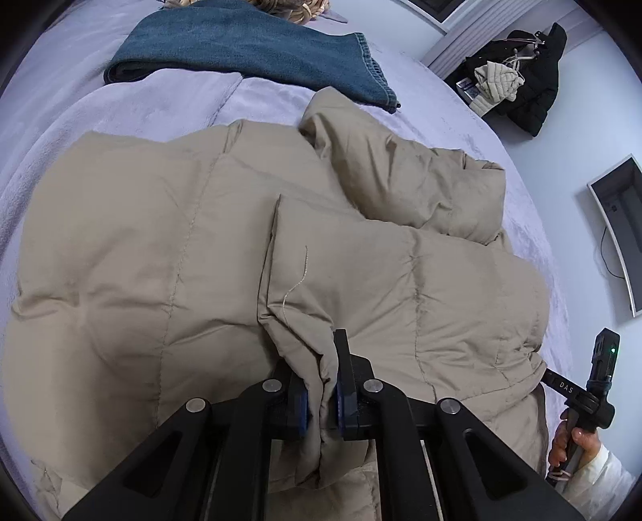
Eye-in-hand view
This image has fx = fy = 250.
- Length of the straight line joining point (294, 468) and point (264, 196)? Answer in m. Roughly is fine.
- About 0.13 metres.
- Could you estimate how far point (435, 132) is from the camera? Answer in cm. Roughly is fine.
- About 40 centimetres.
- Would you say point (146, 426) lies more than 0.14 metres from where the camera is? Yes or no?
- No.
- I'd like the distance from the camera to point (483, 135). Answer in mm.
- About 655 millimetres.
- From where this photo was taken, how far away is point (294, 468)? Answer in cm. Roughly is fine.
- About 8 centimetres.
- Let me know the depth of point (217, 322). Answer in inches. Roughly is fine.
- About 4 inches.
